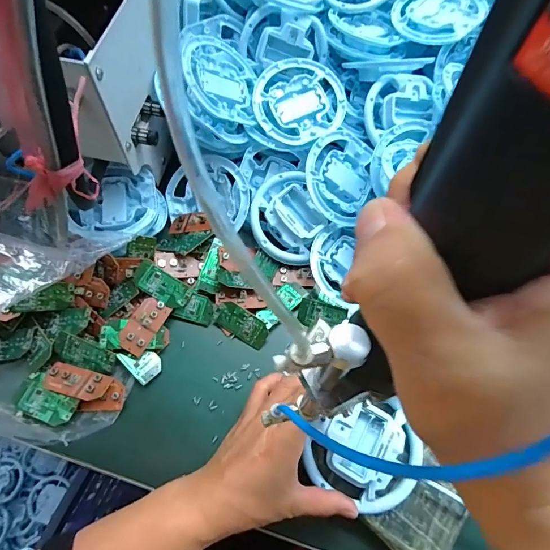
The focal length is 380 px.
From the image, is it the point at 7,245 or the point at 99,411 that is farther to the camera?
the point at 99,411

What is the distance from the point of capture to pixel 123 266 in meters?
0.397

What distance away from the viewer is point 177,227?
44.4 cm

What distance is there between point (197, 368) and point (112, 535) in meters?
0.153

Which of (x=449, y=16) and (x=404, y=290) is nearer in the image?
(x=404, y=290)

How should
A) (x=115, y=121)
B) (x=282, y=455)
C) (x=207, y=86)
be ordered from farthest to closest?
(x=207, y=86), (x=115, y=121), (x=282, y=455)

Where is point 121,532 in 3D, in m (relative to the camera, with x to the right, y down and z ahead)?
(-0.110, 0.184, 0.274)

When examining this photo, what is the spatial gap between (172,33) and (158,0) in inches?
1.38

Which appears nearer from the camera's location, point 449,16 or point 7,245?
point 7,245

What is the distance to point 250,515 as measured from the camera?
0.281 meters

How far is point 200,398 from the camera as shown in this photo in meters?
0.377

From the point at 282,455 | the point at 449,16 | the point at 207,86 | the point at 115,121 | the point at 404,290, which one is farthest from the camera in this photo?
the point at 449,16

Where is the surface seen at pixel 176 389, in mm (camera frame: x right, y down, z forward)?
(-98, 114, 382)

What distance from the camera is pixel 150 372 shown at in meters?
0.381

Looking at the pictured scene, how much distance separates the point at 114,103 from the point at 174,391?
0.893ft

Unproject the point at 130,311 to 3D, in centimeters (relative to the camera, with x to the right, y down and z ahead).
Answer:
(-14.9, 3.8, 39.5)

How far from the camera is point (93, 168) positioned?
1.329 ft

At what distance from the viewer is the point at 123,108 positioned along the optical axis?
13.88 inches

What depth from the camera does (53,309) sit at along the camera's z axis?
392 millimetres

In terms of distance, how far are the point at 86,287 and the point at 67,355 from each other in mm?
70

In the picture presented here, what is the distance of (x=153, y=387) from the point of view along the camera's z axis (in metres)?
0.381

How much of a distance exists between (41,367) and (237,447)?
21.6 centimetres

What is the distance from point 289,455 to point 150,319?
193 mm
